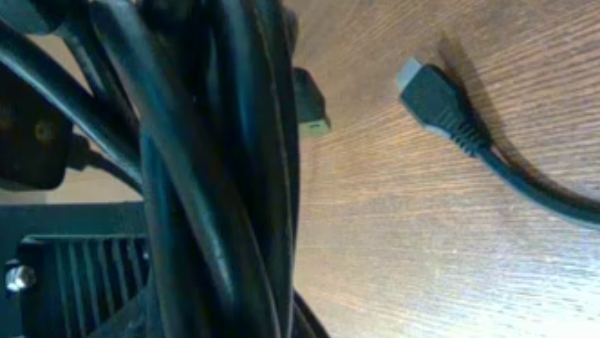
What's the straight distance from the surface at (474,272) over to the surface at (264,203) in mm?
A string stretched from the surface at (474,272) to the surface at (264,203) would measure 202 mm.
What's the straight distance from the surface at (443,65) over to the surface at (447,270) in mm?
A string stretched from the surface at (443,65) to the surface at (447,270) would measure 94 mm.
What's the straight distance from the surface at (167,176) over to the surface at (219,170) in mm?
A string stretched from the surface at (167,176) to the surface at (219,170) would measure 8 mm.
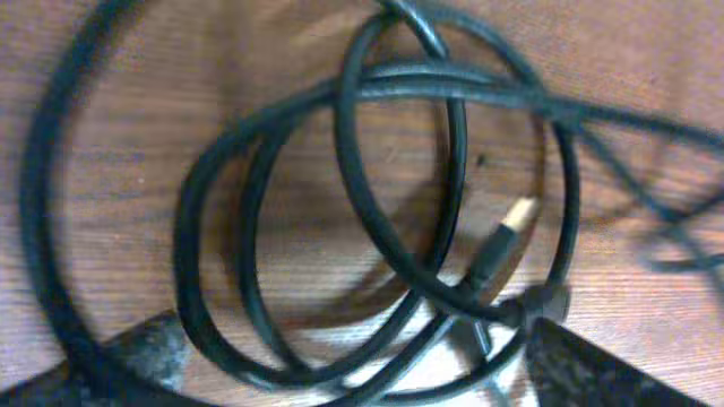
What's the straight distance from the surface at (657,361) over to the surface at (606,43) in mm?
A string stretched from the surface at (657,361) to the surface at (606,43) would measure 161 mm.
What's the straight distance from the surface at (198,365) over to the surface at (128,84) in mm?
A string stretched from the surface at (198,365) to the surface at (128,84) would measure 78 mm.
What's the straight distance from the surface at (635,297) over to the surface at (579,126) in mm?
A string stretched from the surface at (635,297) to the surface at (579,126) would measure 92 mm.
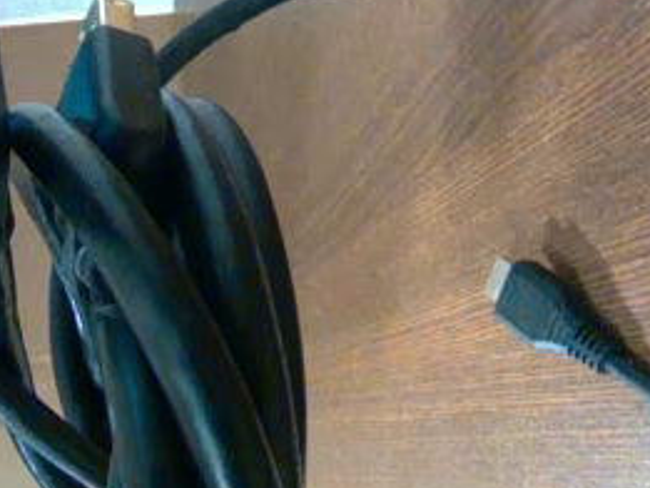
What's the straight distance from the surface at (210,387) over to the surface at (307,13) in mm?
A string stretched from the surface at (210,387) to the surface at (307,13) would measure 442 mm.
What's the straight distance from the surface at (501,397) over to the surface at (295,80) in mm?
A string stretched from the surface at (501,397) to the surface at (295,80) would measure 285 mm.
What's the straight distance from the surface at (504,295) over to the surface at (163,389) in mm?
A string stretched from the surface at (504,295) to the surface at (163,389) would measure 216 mm.
